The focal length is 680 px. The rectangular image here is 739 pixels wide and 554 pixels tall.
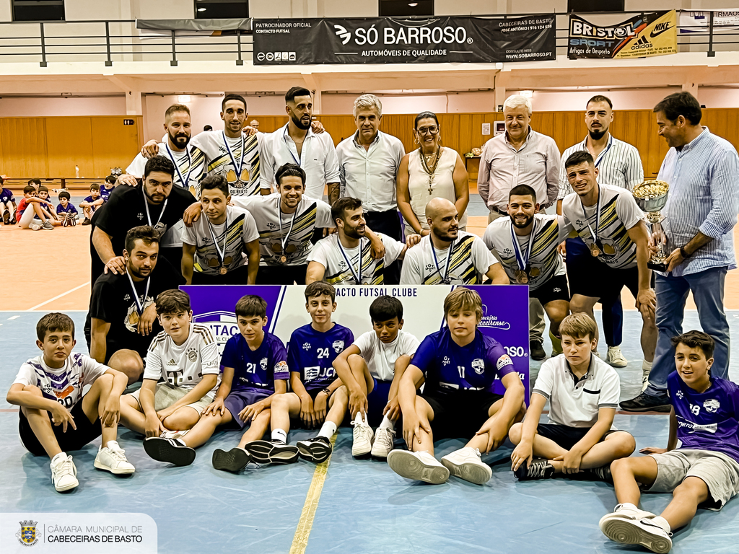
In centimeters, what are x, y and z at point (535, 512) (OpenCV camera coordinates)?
(90, 128, 370)

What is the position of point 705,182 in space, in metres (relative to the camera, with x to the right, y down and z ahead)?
(2.42, -0.68, 4.91)

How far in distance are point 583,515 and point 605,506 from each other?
0.19 m

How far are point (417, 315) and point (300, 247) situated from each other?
154 centimetres

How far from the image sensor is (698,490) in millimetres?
3580

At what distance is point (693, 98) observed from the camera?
16.3ft

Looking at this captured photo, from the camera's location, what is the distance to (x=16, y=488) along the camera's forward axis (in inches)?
160

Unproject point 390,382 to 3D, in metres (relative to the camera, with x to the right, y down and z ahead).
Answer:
(0.15, 0.77, 4.95)

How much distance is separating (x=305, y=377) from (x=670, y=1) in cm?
2564

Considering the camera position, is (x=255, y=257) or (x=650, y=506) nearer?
(x=650, y=506)

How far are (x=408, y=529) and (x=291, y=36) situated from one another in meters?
19.3

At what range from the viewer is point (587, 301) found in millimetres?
6016

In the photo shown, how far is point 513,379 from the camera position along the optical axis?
437 centimetres

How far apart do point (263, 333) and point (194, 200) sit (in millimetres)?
1731

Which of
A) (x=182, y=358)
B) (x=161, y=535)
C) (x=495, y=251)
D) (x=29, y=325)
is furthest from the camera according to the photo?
(x=29, y=325)

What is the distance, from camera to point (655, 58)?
22.8 meters

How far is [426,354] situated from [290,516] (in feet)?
4.76

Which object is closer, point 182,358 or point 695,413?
point 695,413

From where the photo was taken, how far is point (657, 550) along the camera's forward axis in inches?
128

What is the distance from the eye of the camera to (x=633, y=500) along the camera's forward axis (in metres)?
3.56

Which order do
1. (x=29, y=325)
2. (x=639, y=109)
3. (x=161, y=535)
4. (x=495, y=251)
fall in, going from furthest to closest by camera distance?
(x=639, y=109) → (x=29, y=325) → (x=495, y=251) → (x=161, y=535)

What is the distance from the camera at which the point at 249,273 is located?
600 cm

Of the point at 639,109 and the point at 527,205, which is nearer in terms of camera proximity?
the point at 527,205
